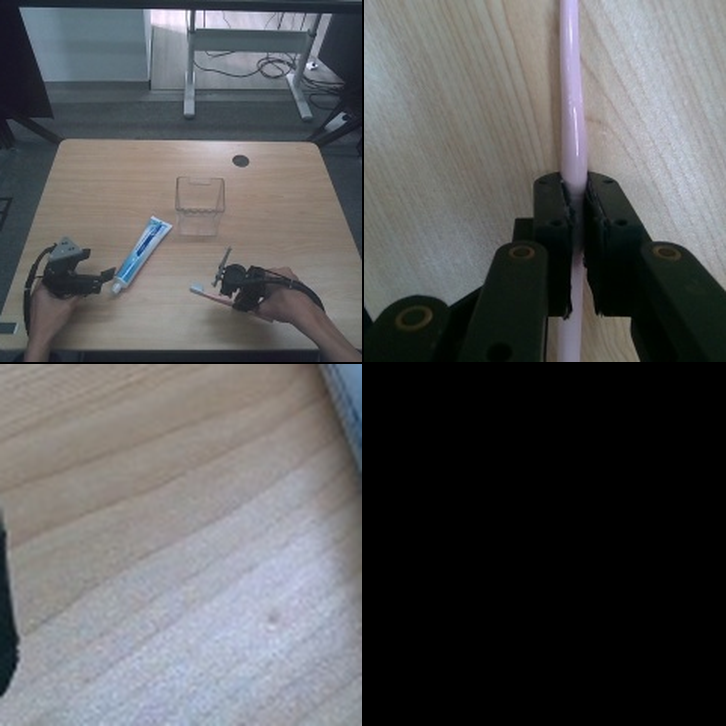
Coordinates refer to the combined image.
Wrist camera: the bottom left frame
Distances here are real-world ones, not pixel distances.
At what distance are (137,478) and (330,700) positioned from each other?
6.3cm

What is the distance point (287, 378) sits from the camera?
18.2cm

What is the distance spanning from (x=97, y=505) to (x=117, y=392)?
33 mm

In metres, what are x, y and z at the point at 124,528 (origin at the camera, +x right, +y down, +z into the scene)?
(-0.011, -0.003, 0.154)

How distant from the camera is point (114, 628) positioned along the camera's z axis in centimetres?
14.1

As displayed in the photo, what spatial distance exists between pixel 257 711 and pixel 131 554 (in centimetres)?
4.1

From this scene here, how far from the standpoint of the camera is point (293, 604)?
14.7 cm

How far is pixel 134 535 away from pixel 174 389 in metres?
0.043

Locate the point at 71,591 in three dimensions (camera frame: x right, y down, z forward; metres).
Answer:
(-0.021, 0.009, 0.145)

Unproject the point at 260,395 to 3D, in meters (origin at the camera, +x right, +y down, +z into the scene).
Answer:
(0.020, -0.037, 0.178)

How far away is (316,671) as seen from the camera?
0.140 m

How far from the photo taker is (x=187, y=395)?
0.176 m

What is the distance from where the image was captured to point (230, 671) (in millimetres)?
139

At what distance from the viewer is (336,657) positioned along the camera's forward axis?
14.1 cm

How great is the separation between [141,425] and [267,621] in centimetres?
5.6

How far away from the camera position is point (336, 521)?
0.159m

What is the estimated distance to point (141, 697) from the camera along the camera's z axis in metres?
0.134
